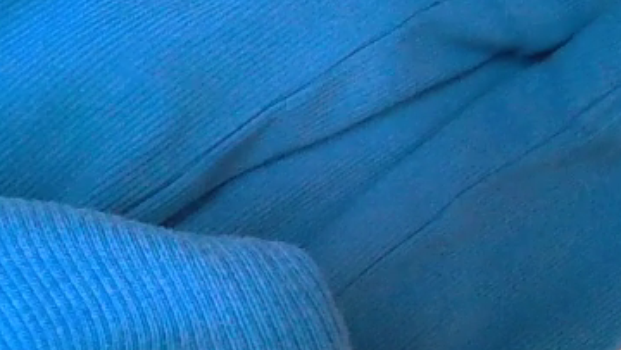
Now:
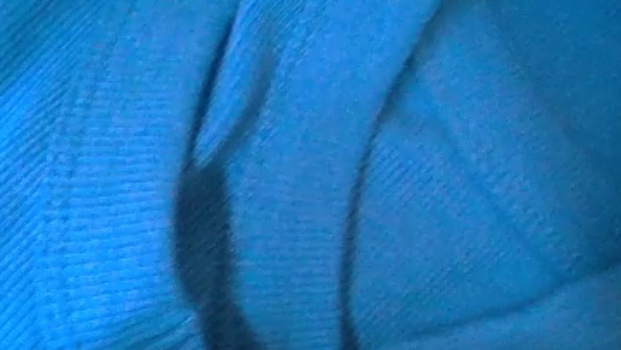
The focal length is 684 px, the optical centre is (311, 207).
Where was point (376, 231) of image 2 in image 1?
out of view
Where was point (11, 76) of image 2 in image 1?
out of view
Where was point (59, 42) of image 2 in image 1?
out of view
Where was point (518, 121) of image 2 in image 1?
out of view
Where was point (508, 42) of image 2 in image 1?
out of view
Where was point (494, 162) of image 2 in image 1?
out of view
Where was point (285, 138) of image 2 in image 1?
out of view
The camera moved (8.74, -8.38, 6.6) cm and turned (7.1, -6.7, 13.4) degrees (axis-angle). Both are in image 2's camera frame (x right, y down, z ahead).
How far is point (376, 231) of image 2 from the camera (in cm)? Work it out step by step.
In image 1: out of view, so can't triangulate
Depth ≈ 13.4 cm
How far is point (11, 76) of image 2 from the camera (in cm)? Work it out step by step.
In image 1: out of view, so can't triangulate
Depth ≈ 12.1 cm
